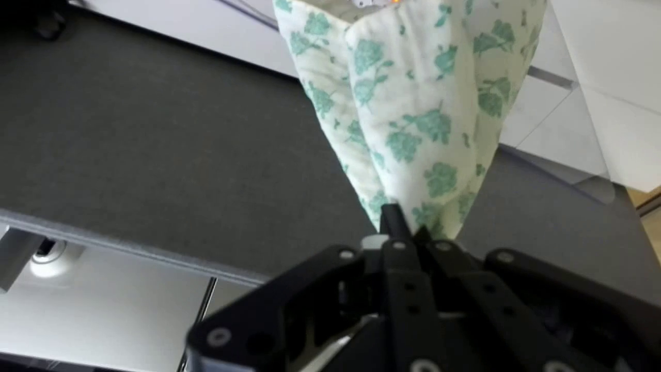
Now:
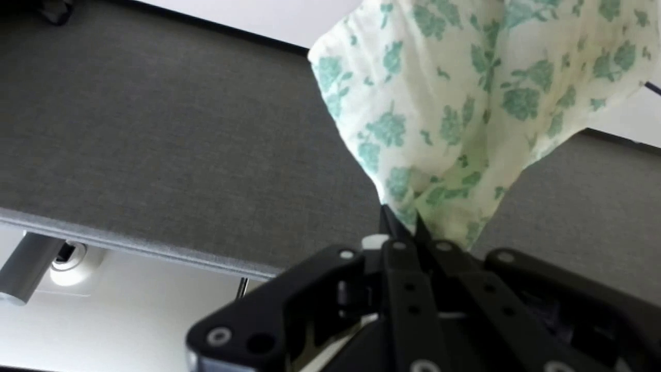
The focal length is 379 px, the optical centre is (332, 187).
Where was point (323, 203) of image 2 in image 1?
[282, 213]
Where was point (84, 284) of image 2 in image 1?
[63, 276]
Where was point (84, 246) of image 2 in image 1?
[64, 242]
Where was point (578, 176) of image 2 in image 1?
[516, 198]
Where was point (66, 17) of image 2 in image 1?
[58, 34]
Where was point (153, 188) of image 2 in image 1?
[130, 194]
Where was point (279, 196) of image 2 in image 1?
[243, 205]
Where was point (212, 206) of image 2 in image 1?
[182, 212]
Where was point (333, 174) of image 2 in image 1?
[294, 188]
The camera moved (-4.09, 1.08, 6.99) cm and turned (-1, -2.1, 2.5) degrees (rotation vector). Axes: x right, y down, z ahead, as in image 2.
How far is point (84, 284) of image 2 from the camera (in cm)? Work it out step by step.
In image 1: (63, 276)
Lens distortion: small
Without the rotation = (63, 276) rotated by (1, 2.1, -2.5) degrees = (88, 278)
Shift in y = 278 - 284 = -6 px, too small to triangulate
Depth: about 69.5 cm
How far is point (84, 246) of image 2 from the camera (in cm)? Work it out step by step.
In image 1: (64, 242)
Lens distortion: small
Without the rotation = (64, 242) rotated by (1, 2.1, -2.5) degrees = (87, 245)
Shift in x = 87 - 84 = 3 px, too small to triangulate
Depth: about 70.3 cm
